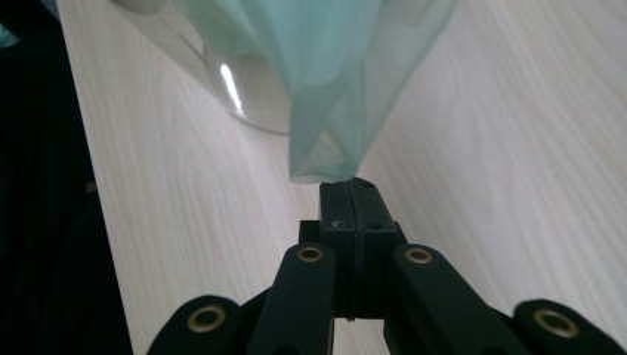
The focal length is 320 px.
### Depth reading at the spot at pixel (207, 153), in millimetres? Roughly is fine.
219

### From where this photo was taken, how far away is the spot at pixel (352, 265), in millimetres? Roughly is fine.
82

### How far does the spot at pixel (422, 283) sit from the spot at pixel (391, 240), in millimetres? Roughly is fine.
17

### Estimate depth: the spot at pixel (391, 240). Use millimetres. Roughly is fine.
81

